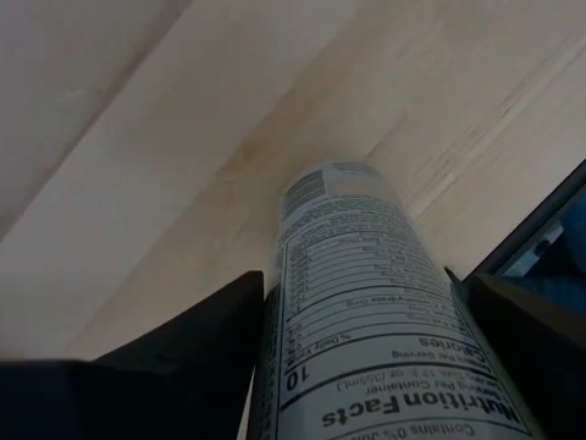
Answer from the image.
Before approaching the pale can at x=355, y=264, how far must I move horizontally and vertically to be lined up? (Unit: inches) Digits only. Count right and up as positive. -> (-0.2, 0.5)
